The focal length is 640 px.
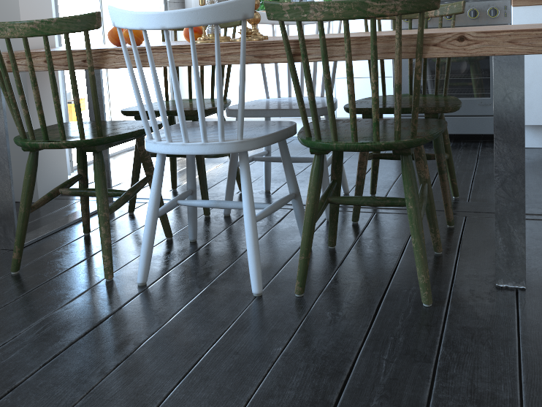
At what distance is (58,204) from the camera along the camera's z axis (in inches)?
119

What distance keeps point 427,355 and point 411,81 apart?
145 centimetres

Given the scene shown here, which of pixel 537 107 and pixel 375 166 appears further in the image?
pixel 537 107

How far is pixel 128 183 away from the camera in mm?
3358

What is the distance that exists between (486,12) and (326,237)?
207cm

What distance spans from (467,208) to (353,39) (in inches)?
45.9

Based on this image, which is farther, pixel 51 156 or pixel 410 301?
pixel 51 156

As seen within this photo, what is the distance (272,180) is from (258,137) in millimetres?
1389

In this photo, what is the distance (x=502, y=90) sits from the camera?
1689 mm

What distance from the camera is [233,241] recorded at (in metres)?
2.36

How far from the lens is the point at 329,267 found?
206 centimetres

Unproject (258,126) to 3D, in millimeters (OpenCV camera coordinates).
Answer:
(-39, -249, 2067)

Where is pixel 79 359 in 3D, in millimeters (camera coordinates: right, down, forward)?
(-450, 362, 1597)

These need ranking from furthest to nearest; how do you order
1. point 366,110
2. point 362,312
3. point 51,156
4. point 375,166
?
point 51,156 → point 375,166 → point 366,110 → point 362,312

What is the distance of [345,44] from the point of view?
158cm

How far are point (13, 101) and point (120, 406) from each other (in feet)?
3.54

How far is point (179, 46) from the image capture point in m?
1.82

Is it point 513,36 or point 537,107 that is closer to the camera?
point 513,36

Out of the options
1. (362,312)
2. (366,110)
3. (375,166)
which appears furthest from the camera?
(375,166)

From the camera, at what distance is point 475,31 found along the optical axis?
5.03 feet

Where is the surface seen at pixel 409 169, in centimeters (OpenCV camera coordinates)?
(37, -9, 173)

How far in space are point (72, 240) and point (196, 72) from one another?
1.06 metres

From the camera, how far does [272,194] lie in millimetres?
2971
